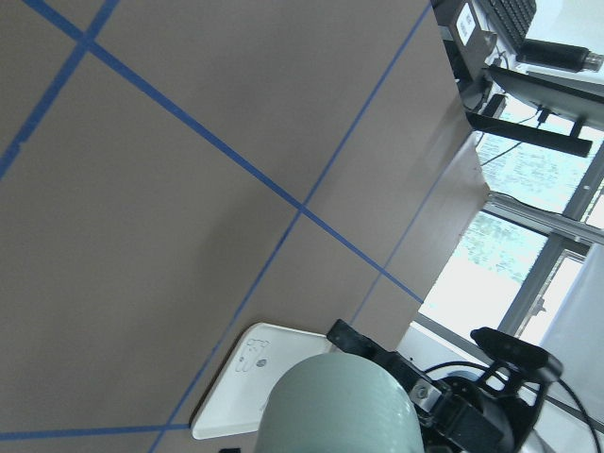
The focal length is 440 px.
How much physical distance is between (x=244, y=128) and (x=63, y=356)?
34.6 centimetres

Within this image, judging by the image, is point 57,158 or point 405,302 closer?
point 57,158

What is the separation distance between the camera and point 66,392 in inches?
20.82

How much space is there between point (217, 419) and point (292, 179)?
1.547ft

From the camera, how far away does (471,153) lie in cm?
122.2

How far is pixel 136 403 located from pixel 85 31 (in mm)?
497

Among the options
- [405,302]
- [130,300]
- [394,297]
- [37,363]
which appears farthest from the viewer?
[405,302]

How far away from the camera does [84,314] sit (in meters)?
0.499

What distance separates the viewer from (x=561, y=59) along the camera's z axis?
1.289 meters

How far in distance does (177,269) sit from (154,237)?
0.069m

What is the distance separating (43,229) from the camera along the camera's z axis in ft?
1.387

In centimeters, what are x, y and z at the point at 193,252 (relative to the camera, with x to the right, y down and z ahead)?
(-14.5, 3.2, 58.8)

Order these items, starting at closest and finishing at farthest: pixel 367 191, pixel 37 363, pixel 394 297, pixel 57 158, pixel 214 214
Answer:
pixel 57 158
pixel 37 363
pixel 214 214
pixel 367 191
pixel 394 297

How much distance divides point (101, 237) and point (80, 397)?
22.5 centimetres

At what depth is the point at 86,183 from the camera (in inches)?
17.12

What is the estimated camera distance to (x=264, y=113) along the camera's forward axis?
22.63 inches

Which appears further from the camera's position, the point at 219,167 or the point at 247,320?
the point at 247,320

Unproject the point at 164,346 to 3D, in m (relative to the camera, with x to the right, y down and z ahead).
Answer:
(-0.195, 0.169, 0.623)

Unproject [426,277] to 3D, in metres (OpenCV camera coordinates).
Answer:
(0.395, 0.158, 1.397)

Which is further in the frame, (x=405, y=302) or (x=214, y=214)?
(x=405, y=302)

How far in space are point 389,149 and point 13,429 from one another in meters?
0.731

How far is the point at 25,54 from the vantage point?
0.351 m

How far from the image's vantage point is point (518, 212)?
1.280 metres
